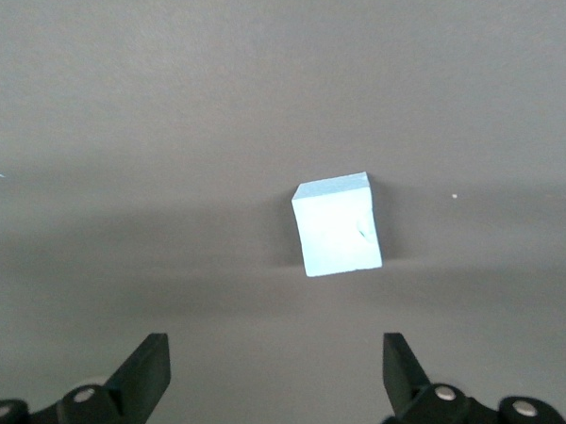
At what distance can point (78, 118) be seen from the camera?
32.8cm

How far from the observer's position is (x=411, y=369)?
11.6cm

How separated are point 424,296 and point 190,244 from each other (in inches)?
8.81

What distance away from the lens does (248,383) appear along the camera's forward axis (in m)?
0.384

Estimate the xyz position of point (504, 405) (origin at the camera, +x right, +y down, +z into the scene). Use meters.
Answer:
(0.060, 0.052, 0.095)

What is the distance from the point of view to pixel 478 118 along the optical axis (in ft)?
0.926

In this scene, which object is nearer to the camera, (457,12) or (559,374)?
(457,12)

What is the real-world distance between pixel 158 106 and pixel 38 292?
24.2cm

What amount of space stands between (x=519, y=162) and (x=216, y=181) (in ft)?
0.828

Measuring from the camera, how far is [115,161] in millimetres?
334

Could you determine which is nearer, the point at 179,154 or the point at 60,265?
the point at 179,154

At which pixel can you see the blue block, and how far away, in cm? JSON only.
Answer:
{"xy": [338, 226], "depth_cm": 26.7}

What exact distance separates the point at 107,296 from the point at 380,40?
0.350 meters

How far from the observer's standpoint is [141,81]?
31.1cm

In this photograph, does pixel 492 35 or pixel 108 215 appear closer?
pixel 492 35

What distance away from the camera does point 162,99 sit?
313mm

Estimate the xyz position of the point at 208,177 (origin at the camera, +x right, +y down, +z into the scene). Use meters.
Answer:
(-0.066, -0.031, 0.327)

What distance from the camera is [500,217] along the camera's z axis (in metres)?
0.301
